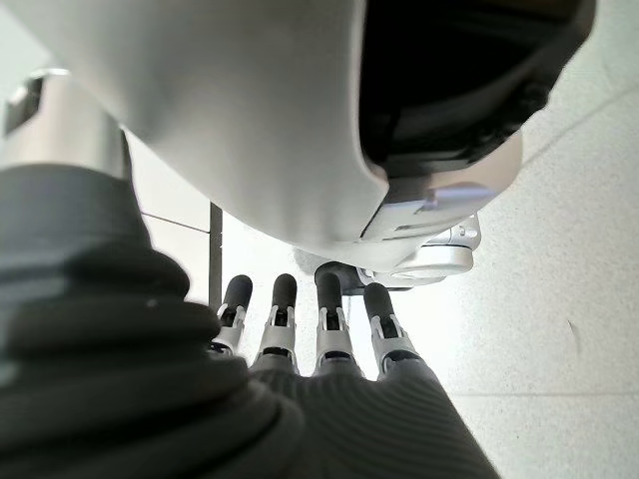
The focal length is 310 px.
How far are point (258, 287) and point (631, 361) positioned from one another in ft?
1.973

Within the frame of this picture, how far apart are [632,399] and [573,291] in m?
0.170

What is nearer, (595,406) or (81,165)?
(81,165)

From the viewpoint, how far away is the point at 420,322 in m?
0.536

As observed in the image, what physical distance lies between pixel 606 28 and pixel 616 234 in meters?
0.418

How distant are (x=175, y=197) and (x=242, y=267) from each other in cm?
18.9

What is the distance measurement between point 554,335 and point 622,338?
98mm

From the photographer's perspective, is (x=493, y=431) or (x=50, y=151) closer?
(x=50, y=151)

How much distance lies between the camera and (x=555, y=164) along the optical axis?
0.575 metres

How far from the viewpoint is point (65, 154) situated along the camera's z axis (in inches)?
2.45

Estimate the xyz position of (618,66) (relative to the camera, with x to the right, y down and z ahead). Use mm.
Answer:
(606, -293, 604)

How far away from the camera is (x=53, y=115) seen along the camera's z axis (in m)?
0.065

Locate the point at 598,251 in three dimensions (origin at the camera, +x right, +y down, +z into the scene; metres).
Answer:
(0.499, 0.051, 0.534)

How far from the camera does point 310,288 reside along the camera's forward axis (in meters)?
0.575

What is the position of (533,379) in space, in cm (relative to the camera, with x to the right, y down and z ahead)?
(36.7, 24.7, 50.2)

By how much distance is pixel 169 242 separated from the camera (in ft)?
1.479

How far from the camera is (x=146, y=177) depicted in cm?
42.2

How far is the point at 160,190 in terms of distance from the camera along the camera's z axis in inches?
17.53

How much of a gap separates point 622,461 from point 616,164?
469 mm

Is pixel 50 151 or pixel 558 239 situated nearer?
pixel 50 151

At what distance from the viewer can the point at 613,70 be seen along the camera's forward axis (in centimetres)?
60.3
